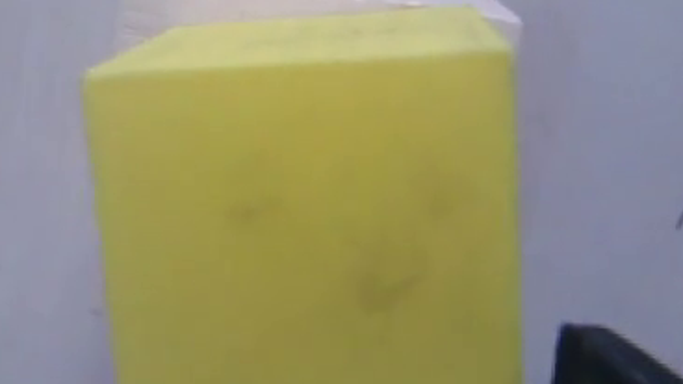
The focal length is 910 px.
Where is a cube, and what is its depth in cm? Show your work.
Location: (305, 177)
Edge pixels: (103, 246), (518, 229)
Apparent size = √((518 - 103)² + (246 - 229)²) = 415 px
True size ≈ 5.7 cm
Distance = focal length × true size / apparent size = 910 × 5.7 / 415 = 12.5 cm
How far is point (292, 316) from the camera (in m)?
0.13
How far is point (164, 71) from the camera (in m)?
0.12
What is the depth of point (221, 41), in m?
0.15
